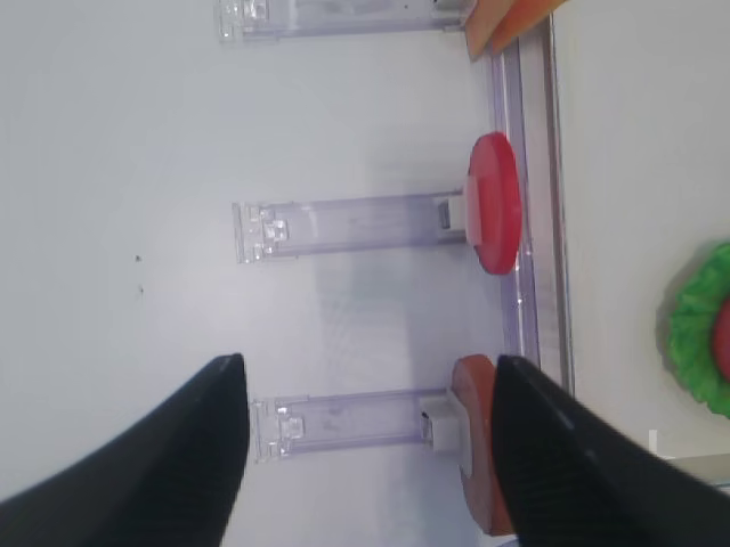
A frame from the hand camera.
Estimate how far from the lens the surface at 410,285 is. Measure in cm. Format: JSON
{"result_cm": 36.0}

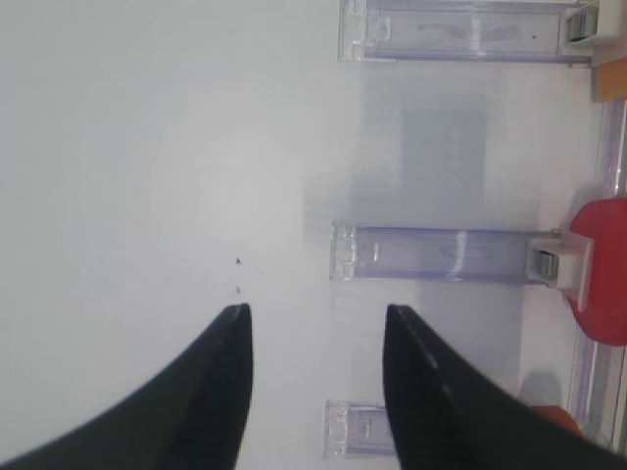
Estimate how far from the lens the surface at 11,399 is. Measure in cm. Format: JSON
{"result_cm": 34.5}

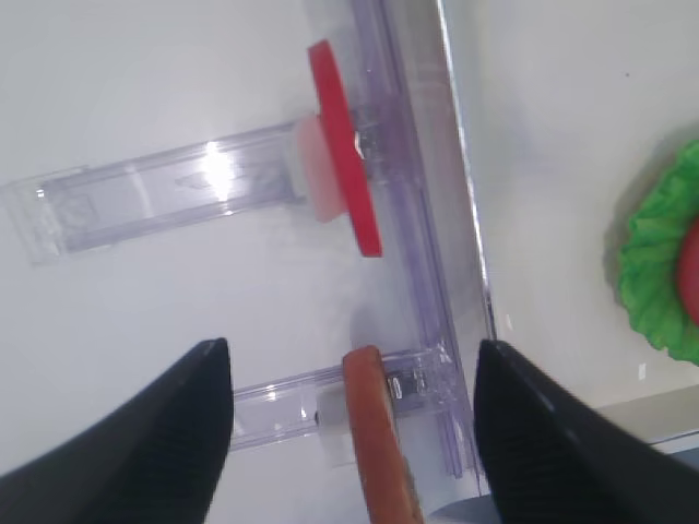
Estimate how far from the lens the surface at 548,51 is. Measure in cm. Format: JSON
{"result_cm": 23.8}

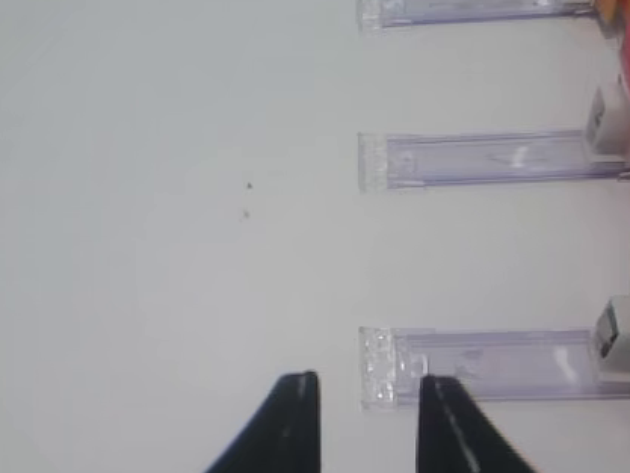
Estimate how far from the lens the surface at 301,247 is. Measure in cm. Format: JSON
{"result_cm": 39.1}

